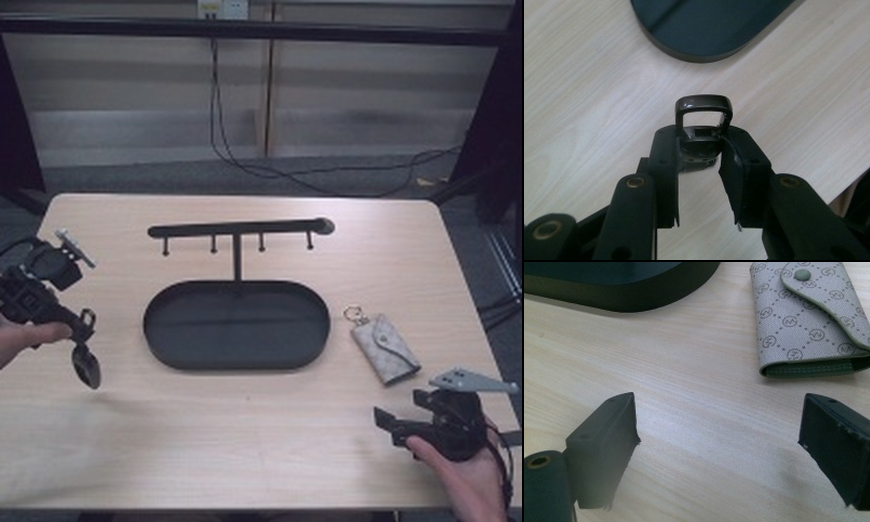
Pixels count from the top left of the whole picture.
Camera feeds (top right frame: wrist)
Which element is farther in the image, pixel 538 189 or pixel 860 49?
pixel 860 49

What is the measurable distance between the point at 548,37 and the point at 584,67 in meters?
0.052

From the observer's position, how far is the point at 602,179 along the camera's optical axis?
251 millimetres

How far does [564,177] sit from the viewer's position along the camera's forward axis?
0.247 metres

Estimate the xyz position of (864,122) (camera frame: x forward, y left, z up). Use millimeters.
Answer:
(279, -187, 8)

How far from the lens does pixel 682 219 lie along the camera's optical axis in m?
0.261

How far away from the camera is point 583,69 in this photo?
246mm

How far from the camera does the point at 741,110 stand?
265 millimetres

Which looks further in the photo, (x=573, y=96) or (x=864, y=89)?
(x=864, y=89)

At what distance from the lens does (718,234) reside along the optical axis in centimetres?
26.6

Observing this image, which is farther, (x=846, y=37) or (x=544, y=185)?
(x=846, y=37)

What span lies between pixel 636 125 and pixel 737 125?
0.111m

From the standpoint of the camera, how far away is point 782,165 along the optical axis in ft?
0.889

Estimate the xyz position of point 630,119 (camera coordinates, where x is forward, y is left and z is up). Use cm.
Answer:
(25.3, 7.3, 1.1)

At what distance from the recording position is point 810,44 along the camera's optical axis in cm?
27.1

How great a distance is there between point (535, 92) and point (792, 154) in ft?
0.962

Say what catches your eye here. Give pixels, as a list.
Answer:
- dark clip (703, 126)

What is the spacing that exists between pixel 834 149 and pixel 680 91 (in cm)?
18.5
